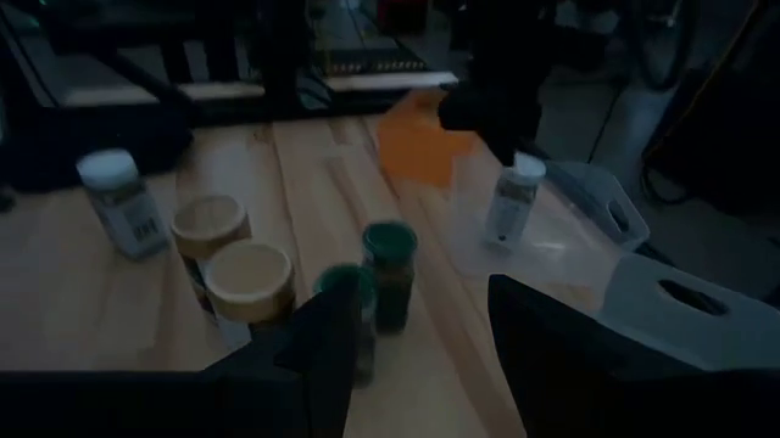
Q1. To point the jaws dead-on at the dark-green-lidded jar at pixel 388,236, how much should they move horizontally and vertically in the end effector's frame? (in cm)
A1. left: 1.5 centimeters / down: 6.8 centimeters

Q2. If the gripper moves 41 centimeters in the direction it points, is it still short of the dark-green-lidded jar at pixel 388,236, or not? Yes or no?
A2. no

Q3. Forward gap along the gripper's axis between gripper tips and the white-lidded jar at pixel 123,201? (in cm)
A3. around 26.1 centimeters

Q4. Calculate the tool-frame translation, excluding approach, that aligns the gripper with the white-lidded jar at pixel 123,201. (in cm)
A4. left: 26.8 centimeters / down: 5.8 centimeters

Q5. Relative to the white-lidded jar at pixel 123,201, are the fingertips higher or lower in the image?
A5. lower

